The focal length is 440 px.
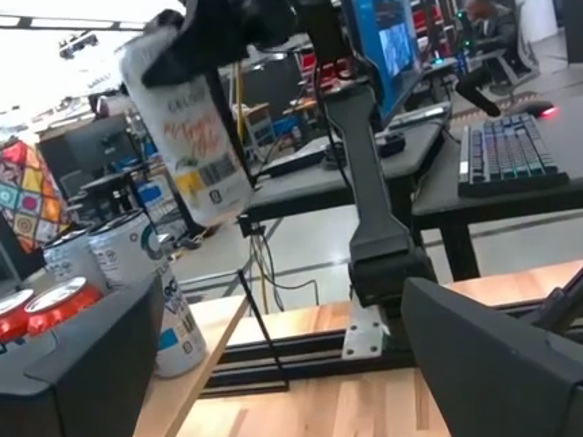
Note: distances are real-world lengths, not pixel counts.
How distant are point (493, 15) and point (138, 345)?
482.2 cm

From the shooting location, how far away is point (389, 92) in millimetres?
863

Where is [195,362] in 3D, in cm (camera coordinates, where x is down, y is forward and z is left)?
(13.8, 41.0, 9.3)

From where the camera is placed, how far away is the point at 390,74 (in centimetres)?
89.1

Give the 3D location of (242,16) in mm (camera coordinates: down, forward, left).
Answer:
(-153, 327, 38)

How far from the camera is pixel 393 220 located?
527 millimetres

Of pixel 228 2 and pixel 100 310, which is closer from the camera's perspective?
pixel 100 310

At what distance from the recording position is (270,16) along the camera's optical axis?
0.315 m

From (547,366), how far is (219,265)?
3.546m

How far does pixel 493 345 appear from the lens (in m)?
0.077

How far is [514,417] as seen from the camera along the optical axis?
7.3 centimetres

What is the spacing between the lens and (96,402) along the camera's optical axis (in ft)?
0.217

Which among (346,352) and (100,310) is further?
(346,352)

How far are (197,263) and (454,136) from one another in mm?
2968

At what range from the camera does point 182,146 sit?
1.203 ft

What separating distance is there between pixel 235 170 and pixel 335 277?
7.253 ft

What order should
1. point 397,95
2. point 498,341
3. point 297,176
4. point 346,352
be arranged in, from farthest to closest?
1. point 297,176
2. point 397,95
3. point 346,352
4. point 498,341

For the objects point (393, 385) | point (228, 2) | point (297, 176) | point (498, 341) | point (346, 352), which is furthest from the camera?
point (297, 176)

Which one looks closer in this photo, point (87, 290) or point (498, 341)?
point (498, 341)

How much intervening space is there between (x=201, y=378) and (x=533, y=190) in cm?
61.7

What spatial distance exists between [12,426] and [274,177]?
1.098m

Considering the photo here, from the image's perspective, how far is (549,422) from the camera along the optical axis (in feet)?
0.217

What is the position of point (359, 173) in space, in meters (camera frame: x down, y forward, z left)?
(-0.054, 0.538, -0.080)
